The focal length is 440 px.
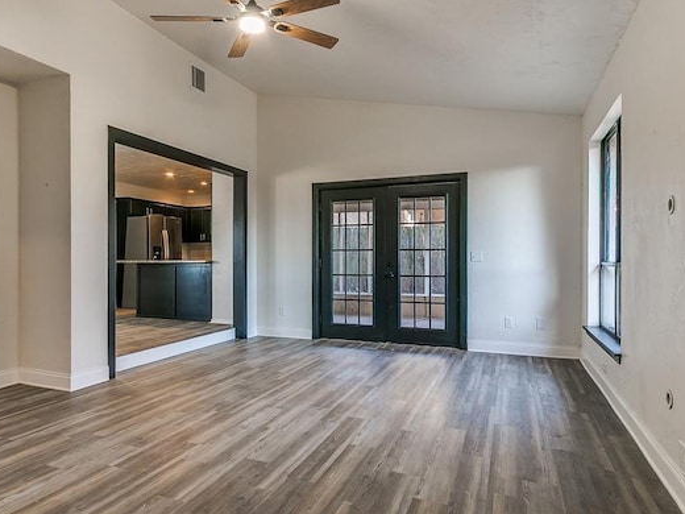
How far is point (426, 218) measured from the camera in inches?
222

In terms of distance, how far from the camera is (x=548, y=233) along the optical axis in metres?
5.04

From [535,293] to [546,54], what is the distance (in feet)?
8.67

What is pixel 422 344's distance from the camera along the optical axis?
5605 mm

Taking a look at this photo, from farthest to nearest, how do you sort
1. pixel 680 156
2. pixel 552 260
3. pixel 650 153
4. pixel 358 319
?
pixel 358 319
pixel 552 260
pixel 650 153
pixel 680 156

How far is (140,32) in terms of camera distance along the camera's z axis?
4.37 m

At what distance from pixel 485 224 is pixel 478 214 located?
0.49 feet

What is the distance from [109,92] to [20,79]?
0.68 metres

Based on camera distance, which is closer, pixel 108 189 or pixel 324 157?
pixel 108 189

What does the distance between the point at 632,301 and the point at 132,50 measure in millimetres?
4768

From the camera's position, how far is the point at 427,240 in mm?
5603

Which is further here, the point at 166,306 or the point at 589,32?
the point at 166,306

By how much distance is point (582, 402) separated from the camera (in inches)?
137

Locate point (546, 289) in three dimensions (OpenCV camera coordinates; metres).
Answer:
(2.32, 0.37, 5.07)

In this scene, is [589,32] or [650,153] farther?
[589,32]

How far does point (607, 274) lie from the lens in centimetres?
434

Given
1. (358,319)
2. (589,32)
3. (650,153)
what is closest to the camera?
(650,153)

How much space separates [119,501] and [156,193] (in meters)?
9.27

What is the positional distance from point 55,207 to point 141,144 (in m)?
1.02

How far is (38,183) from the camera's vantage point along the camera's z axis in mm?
3860

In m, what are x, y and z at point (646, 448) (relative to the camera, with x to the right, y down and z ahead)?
(1.72, 1.09, 2.54)

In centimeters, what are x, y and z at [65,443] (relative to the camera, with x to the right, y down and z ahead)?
(-168, 113, 270)

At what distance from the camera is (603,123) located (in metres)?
3.80
